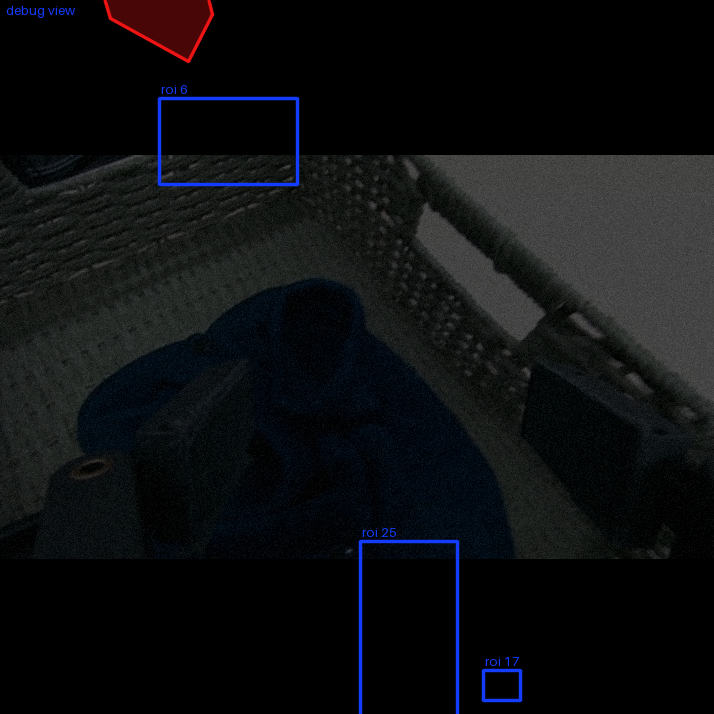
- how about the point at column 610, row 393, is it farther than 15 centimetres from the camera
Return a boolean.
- false
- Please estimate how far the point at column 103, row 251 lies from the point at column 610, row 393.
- approx. 30.5 centimetres
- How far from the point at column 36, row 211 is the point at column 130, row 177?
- approx. 5.6 centimetres
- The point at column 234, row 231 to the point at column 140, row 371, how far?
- approx. 13.5 centimetres
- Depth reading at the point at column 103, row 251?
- approx. 25.6 centimetres
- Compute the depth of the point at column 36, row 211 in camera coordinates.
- approx. 21.4 centimetres
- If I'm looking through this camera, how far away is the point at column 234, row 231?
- approx. 28.7 centimetres
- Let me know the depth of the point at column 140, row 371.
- approx. 21.0 centimetres
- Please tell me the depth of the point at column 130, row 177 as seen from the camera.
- approx. 22.9 centimetres
